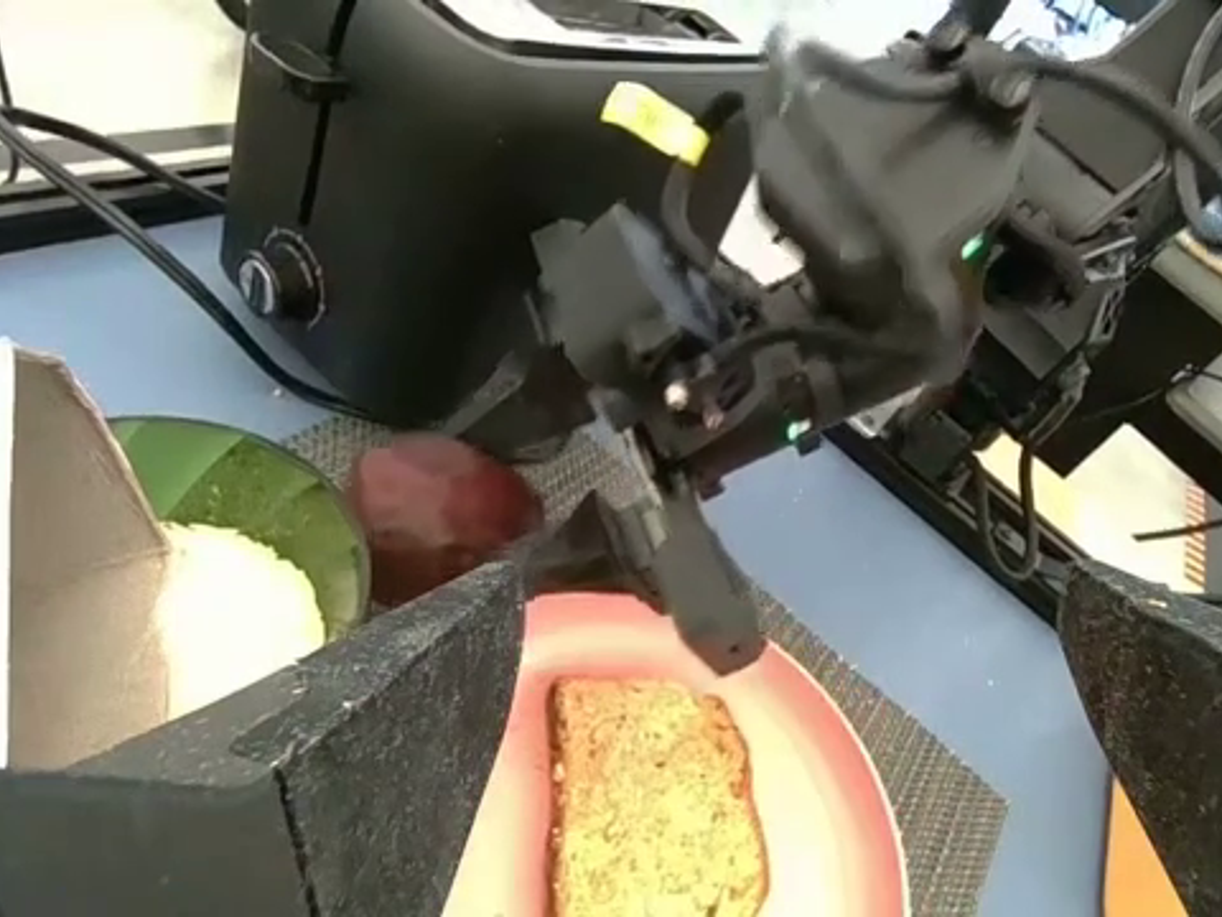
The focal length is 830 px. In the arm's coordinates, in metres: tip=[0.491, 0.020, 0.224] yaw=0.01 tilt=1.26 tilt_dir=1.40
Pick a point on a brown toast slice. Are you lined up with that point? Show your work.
Brown toast slice: at (658, 854)
Spot straight below the gripper: below the picture
Error right in the picture ≈ 0.068 m
Error up in the picture ≈ 0.061 m
Picture right, in the arm's axes = (cos(yaw), sin(yaw)) = (cos(0.01), sin(0.01)) = (1.000, 0.010)
Picture up, in the arm's axes = (-sin(yaw), cos(yaw)) = (-0.010, 1.000)
Move = error right * picture right + error up * picture up = 0.068 * (1.000, 0.010) + 0.061 * (-0.010, 1.000) = (0.067, 0.062) m
Goal = tip + move = (0.491, 0.020) + (0.067, 0.062) = (0.558, 0.082) m
Distance to move = sqrt(0.067^2 + 0.062^2) = 0.091 m
Lined up (within 0.02 m)? 0.091 >= 0.02, so no
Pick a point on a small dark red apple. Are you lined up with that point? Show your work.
Small dark red apple: at (449, 508)
Spot straight below the gripper: below the picture
Error right in the picture ≈ -0.041 m
Error up in the picture ≈ 0.148 m
Picture right, in the arm's axes = (cos(yaw), sin(yaw)) = (cos(0.01), sin(0.01)) = (1.000, 0.010)
Picture up, in the arm's axes = (-sin(yaw), cos(yaw)) = (-0.010, 1.000)
Move = error right * picture right + error up * picture up = -0.041 * (1.000, 0.010) + 0.148 * (-0.010, 1.000) = (-0.042, 0.148) m
Goal = tip + move = (0.491, 0.020) + (-0.042, 0.148) = (0.449, 0.168) m
Distance to move = sqrt((-0.042)^2 + 0.148^2) = 0.154 m
Lined up (within 0.02 m)? 0.154 >= 0.02, so no
